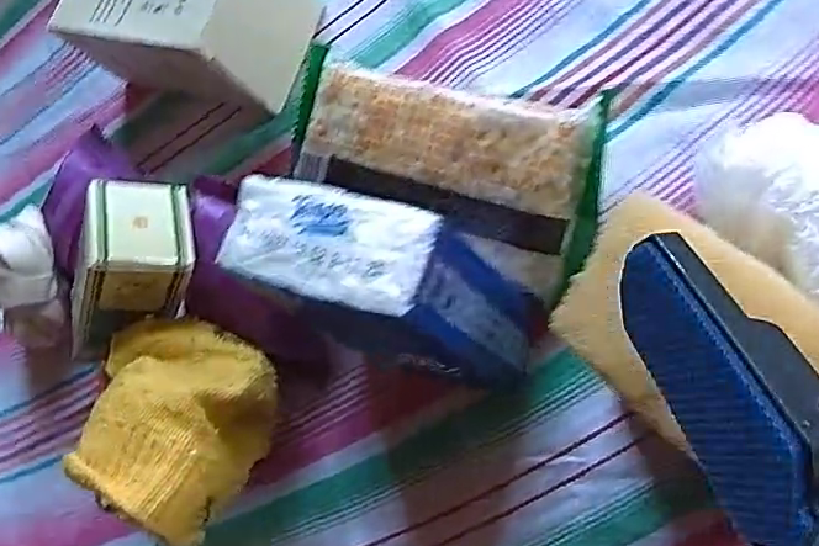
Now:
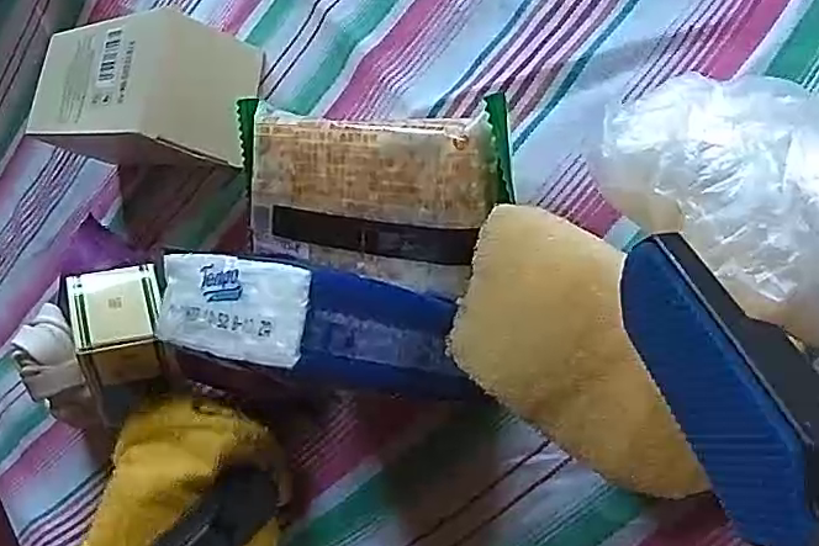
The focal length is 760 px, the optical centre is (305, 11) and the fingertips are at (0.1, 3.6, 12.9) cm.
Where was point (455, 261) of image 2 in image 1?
[528, 246]
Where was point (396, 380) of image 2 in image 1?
[463, 352]
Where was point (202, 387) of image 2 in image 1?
[210, 330]
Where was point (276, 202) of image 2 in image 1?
[335, 153]
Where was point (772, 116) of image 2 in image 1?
out of view
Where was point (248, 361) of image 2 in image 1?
[340, 303]
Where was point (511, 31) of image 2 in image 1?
[603, 41]
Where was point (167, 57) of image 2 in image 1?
out of view
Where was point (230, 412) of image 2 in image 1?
[255, 352]
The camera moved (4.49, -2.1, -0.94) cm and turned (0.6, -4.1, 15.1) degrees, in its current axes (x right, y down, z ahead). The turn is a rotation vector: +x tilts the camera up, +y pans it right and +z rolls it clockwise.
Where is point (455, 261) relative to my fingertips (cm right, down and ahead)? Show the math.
Match in image 1: (528, 246)
Lens distortion: significant, but it mostly cancels in the depth
Without the rotation = (528, 246) rotated by (-0.6, 4.1, -15.1) degrees = (645, 186)
Parallax in x = 645 - 455 = 190 px
Pixels from centre = 645 - 305 = 340 px
Depth = (focal length * move right - pixels from centre * move ahead) / parallax = (760 * 4.49 - 340 * (-0.94)) / 190 = (3412.4 - (-319.6)) / 190 = 3732 / 190 = 19.6 cm
Right of the camera ~ 4.1 cm
Down from the camera ~ 6.8 cm
From the fingertips = (right, down, depth) - fingertips = (4.1, 6.8, 19.6) - (0.1, 3.6, 12.9) = (4.0, 3.2, 6.7) cm
Between the fingers? no
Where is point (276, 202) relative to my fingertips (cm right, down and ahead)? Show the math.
Match in image 1: (335, 153)
Lens distortion: small
Without the rotation = (335, 153) rotated by (-0.6, 4.1, -15.1) degrees = (427, 142)
Parallax in x = 427 - 276 = 151 px
Pixels from centre = 427 - 305 = 122 px
Depth = (focal length * move right - pixels from centre * move ahead) / parallax = (760 * 4.49 - 122 * (-0.94)) / 151 = (3412.4 - (-114.68)) / 151 = 3527.08 / 151 = 23.4 cm
Right of the camera = (x - centre x) * depth / focal length = (276 - 305) * 23.4 / 760 = -0.9 cm
Down from the camera = (y - centre y) * depth / focal length = (202 - 11) * 23.4 / 760 = 5.9 cm
From the fingertips = (right, down, depth) - fingertips = (-0.9, 5.9, 23.4) - (0.1, 3.6, 12.9) = (-1.0, 2.3, 10.5) cm
Between the fingers? no
